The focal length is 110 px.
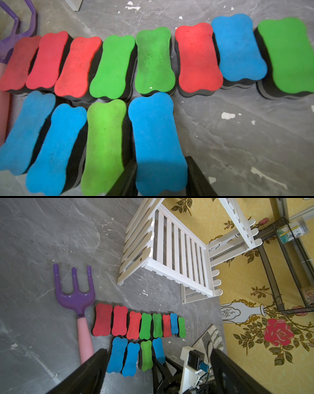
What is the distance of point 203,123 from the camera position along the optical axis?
10.5 cm

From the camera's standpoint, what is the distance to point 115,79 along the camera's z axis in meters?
0.110

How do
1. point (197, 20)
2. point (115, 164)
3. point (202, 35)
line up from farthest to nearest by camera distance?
point (197, 20) > point (202, 35) > point (115, 164)

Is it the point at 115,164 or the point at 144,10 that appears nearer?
the point at 115,164

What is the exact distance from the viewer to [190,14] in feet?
0.475

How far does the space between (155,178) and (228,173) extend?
0.210 ft

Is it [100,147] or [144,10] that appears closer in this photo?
[100,147]

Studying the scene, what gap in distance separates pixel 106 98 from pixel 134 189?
0.251 feet

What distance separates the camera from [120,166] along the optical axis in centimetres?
8.5

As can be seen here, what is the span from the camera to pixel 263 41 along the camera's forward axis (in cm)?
10.0

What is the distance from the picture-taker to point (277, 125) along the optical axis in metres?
0.096

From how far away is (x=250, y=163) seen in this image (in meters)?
0.092

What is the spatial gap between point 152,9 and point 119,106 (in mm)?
137

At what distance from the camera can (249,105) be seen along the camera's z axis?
10.4 centimetres

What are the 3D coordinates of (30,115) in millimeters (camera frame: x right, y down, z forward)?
(-124, 16, 113)

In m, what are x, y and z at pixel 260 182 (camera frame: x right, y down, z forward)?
(0.085, 0.065, 0.087)

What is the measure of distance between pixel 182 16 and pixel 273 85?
125 mm

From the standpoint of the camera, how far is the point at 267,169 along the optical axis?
8.9 cm

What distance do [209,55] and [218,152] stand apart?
84 mm

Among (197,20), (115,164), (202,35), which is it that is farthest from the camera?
(197,20)

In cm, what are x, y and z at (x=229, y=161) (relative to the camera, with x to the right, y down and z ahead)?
(6.3, 5.2, 9.4)

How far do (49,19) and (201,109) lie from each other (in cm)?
25.5

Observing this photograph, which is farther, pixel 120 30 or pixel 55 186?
pixel 120 30
